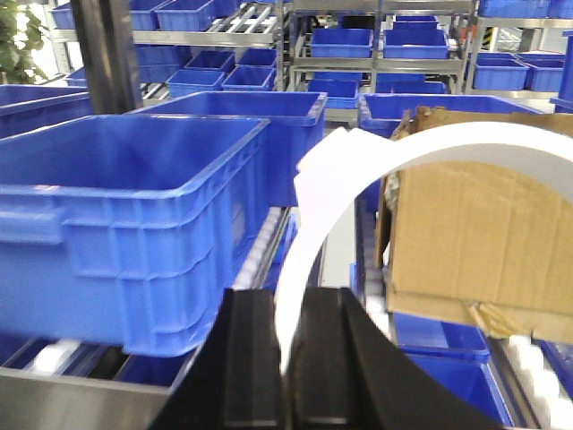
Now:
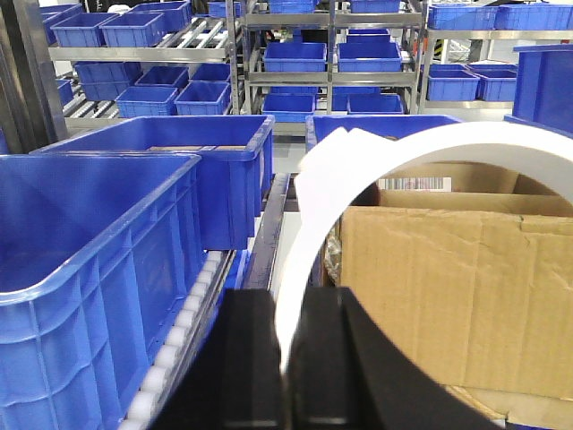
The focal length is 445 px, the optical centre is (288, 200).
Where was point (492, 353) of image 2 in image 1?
[522, 275]
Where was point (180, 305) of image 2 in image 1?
[251, 243]
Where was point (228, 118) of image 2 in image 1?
[284, 94]
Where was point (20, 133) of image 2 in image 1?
[104, 102]
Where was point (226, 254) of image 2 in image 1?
[283, 211]
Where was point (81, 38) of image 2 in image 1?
[137, 22]
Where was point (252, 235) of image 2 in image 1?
hidden
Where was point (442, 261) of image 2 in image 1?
[484, 195]
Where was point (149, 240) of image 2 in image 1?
[235, 180]
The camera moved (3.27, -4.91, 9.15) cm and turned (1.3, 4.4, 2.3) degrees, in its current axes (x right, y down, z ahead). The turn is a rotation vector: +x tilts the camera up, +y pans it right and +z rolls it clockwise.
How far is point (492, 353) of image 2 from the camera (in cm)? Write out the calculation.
In image 1: (522, 275)
Lens distortion: small
Without the rotation = (522, 275) rotated by (-1.3, -4.4, -2.3) degrees = (484, 274)
Disparity in y = 274 - 353 = -79 px
Pixels from centre = 274 - 200 = 74 px
Depth = (focal length * move down - pixels from centre * move ahead) / disparity = (445 * (-4.91) - 74 * 9.15) / (-79) = (-2184.95 - 677.1) / (-79) = -2862.05 / (-79) = 36.2 cm
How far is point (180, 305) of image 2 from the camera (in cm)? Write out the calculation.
In image 1: (251, 243)
Lens distortion: small
Without the rotation = (251, 243) rotated by (-1.3, -4.4, -2.3) degrees = (218, 256)
Disparity in y = 256 - 305 = -49 px
Pixels from centre = 256 - 200 = 56 px
Depth = (focal length * move down - pixels from centre * move ahead) / disparity = (445 * (-4.91) - 56 * 9.15) / (-49) = (-2184.95 - 512.4) / (-49) = -2697.35 / (-49) = 55.0 cm
